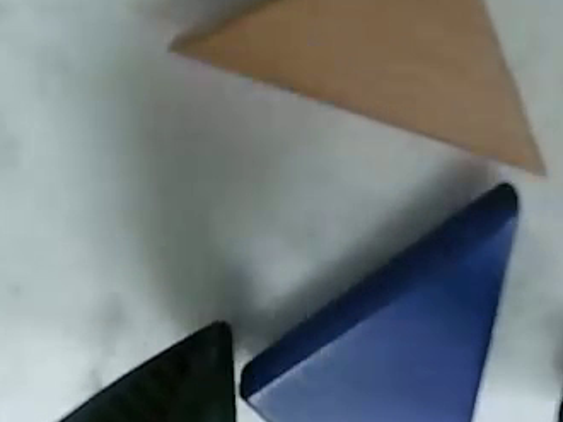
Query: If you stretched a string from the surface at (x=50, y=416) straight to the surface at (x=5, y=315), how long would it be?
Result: I'd say 2.0 centimeters.
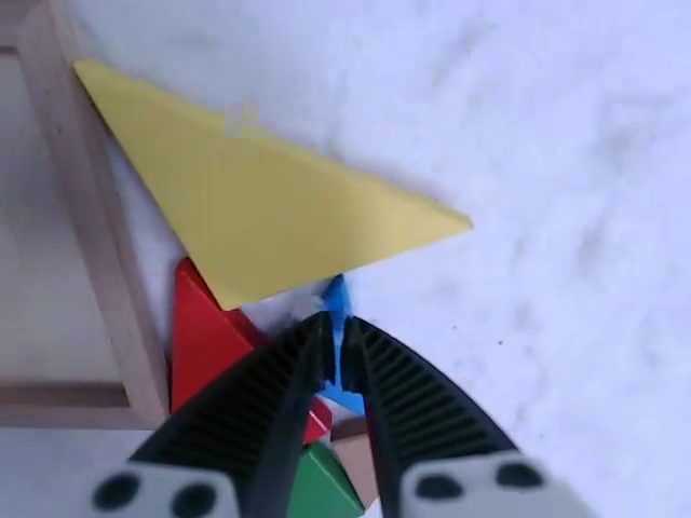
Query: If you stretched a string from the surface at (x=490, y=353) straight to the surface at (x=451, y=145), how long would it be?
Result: I'd say 6.4 centimeters.
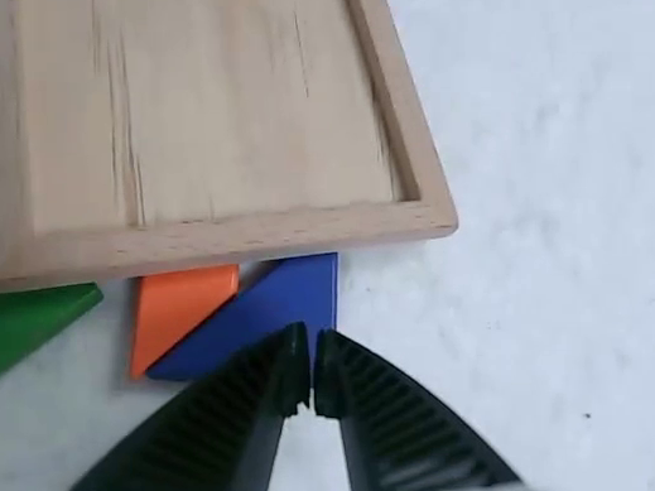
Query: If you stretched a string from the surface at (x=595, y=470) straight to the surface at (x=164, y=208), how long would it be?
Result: I'd say 14.0 centimeters.
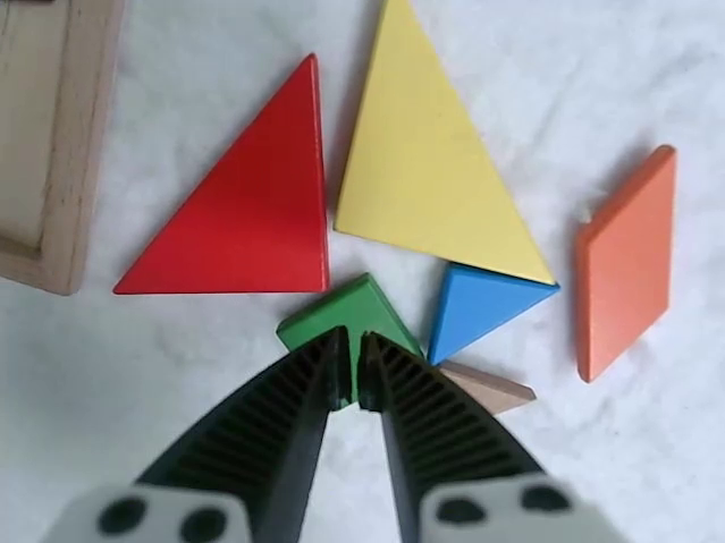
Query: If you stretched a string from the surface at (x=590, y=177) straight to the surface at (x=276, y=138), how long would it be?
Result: I'd say 9.3 centimeters.
